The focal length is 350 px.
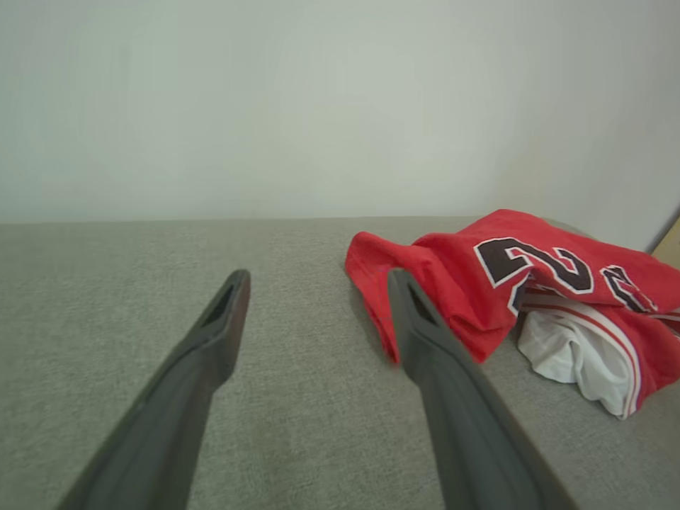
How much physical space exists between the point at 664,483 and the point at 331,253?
0.887 ft

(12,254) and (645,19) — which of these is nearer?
(12,254)

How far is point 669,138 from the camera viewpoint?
908 millimetres

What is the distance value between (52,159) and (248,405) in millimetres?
394

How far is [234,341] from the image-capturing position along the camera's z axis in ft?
0.29

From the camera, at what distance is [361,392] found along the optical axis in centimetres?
20.3

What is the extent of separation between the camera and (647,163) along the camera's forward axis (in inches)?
36.14

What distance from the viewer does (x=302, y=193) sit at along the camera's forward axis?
54.0 centimetres

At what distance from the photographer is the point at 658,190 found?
1.02 meters

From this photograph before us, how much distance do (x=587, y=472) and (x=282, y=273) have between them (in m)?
0.23

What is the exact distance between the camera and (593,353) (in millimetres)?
239

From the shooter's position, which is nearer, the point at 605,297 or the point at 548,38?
the point at 605,297

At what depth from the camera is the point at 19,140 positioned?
13.64 inches

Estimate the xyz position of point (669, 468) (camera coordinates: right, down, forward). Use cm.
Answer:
(20.6, 13.4, 22.2)

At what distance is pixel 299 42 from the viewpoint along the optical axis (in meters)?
0.43

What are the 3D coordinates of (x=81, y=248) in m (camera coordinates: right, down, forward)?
(-0.203, -0.005, 0.255)

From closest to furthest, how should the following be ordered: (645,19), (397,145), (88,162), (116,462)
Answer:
(116,462) < (88,162) < (397,145) < (645,19)

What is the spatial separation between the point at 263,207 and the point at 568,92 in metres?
0.62

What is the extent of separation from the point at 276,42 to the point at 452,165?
14.80 inches

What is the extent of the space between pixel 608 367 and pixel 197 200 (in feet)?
1.53

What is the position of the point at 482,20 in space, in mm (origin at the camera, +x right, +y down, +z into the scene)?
(215, -355, 522)

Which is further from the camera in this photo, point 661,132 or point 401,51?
point 661,132

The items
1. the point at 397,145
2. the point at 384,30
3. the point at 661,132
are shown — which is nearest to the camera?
the point at 384,30
